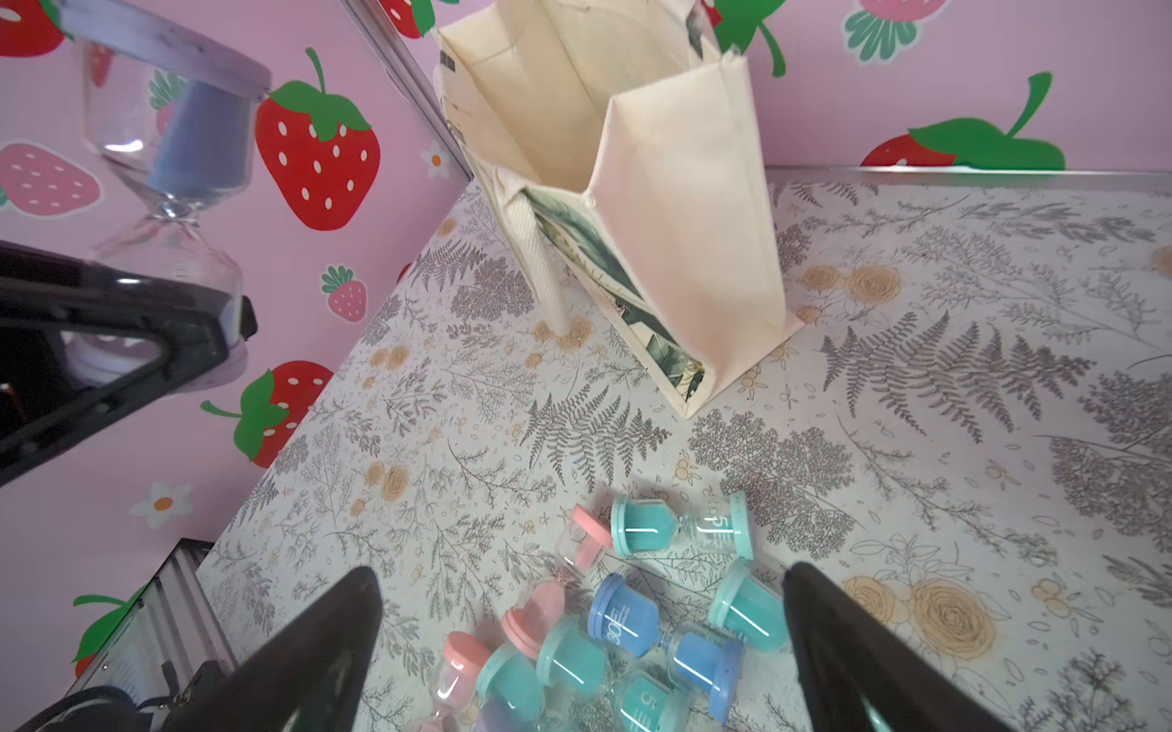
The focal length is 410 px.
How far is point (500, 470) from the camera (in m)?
0.434
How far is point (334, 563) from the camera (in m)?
0.465
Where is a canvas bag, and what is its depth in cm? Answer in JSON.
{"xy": [661, 123], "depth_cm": 20.7}
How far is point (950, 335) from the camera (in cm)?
32.1
